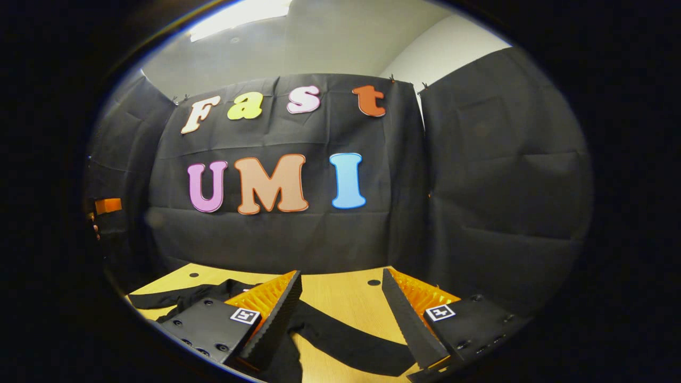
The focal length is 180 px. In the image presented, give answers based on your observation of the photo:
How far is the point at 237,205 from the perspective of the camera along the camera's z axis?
2.612ft

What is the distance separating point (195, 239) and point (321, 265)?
2.378 ft

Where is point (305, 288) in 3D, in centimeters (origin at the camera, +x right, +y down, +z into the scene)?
(-12.5, 35.7, 61.9)

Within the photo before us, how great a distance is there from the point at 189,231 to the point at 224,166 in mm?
455

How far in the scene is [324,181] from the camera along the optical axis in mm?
884

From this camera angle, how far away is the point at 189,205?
0.699 metres

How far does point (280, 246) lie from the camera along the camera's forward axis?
0.835 m

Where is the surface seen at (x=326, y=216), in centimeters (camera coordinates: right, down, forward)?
(-5.2, 4.7, 87.9)

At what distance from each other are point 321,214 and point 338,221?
0.100m

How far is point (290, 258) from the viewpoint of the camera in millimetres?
846

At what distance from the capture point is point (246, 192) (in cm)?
79.2

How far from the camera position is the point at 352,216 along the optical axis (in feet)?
2.996

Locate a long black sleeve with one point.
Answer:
[346,340]

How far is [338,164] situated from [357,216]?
12.85 inches

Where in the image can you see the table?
(341, 298)

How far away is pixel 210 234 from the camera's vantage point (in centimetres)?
74.0
